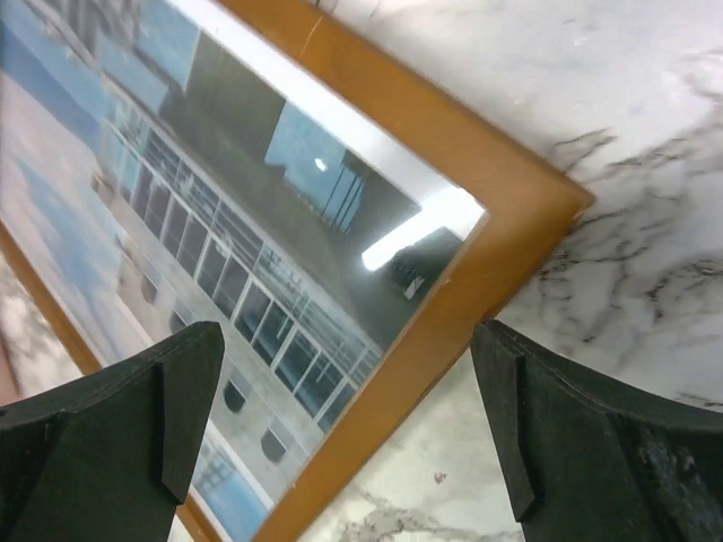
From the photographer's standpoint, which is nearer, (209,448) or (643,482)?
(643,482)

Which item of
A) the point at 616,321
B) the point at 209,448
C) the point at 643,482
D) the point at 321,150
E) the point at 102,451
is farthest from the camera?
the point at 209,448

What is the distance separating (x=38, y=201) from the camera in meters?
0.372

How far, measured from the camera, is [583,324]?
149 millimetres

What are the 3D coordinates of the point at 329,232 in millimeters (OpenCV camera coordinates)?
(-15, -18, 193)

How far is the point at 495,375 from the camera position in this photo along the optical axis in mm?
127

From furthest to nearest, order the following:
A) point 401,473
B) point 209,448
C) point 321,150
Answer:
point 209,448
point 401,473
point 321,150

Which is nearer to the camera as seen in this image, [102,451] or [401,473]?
[102,451]

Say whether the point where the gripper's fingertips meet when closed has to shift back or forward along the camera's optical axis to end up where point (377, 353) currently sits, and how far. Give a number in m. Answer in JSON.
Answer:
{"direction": "forward", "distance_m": 0.043}

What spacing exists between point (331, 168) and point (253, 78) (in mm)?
57

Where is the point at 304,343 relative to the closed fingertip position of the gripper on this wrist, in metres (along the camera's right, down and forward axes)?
(-0.023, 0.015, 0.067)

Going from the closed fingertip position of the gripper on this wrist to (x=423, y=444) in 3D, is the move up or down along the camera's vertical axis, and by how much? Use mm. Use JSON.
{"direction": "down", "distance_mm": 58}

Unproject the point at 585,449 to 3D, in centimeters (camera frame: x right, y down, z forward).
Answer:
(3.8, 3.1, 7.6)

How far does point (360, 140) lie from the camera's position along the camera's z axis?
173 mm

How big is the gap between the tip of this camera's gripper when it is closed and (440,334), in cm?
4.1

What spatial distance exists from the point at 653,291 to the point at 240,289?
0.608 feet

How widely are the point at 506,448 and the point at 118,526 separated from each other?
92mm

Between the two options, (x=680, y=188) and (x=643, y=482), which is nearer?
(x=643, y=482)

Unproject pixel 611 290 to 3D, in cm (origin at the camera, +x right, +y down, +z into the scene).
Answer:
(7.9, 0.6, 14.1)

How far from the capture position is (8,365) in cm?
54.2

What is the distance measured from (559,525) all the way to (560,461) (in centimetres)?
1.4

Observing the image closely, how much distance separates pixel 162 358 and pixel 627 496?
9.8 cm

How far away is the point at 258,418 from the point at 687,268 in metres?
0.215

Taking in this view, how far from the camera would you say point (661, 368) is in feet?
0.452

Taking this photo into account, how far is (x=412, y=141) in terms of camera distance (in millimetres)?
159

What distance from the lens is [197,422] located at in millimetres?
126

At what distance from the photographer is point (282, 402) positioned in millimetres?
235
